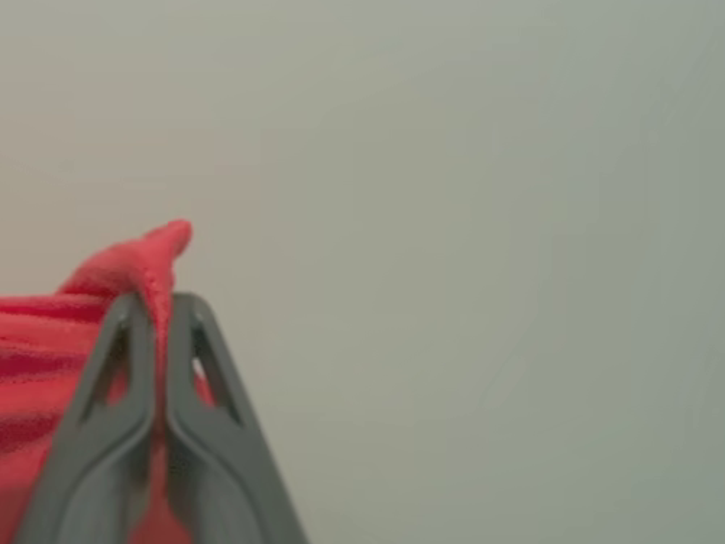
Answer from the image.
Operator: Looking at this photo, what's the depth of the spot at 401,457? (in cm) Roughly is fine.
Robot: around 46cm
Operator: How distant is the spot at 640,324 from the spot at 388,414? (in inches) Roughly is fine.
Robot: around 6in
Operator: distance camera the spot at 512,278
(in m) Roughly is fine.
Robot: around 0.45m
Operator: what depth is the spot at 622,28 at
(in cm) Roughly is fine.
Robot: around 43cm
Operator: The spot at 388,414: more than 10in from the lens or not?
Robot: yes
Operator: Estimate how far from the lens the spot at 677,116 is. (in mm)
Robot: around 448mm
